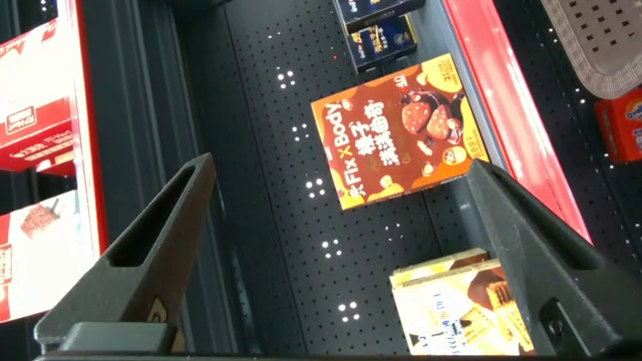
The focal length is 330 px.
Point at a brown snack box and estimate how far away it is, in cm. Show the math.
Pixel: (402, 130)
Edges: (327, 160), (472, 107)
Apparent size = √((472 − 327)² + (160 − 107)²) = 154 px
Real size ≈ 17.2 cm
Distance from the camera = focal length × real size ÷ apparent size = 330 × 17.2 ÷ 154 = 36.9 cm
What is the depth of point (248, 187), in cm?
64.4
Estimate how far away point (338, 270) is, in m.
0.591
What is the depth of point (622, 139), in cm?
48.6
